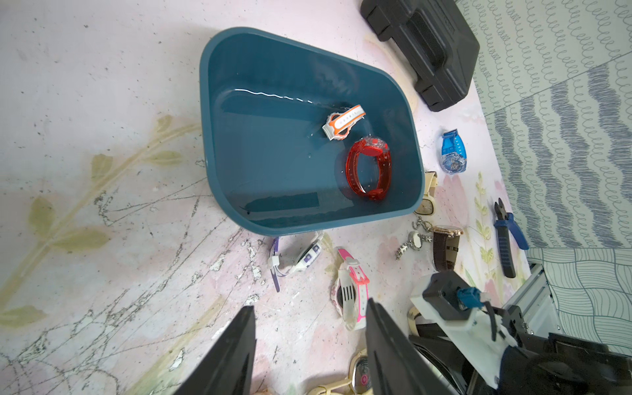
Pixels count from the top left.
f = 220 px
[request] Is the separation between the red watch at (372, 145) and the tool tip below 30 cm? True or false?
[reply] true
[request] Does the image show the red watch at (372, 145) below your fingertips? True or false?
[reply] false
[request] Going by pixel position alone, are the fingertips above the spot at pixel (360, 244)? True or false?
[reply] false
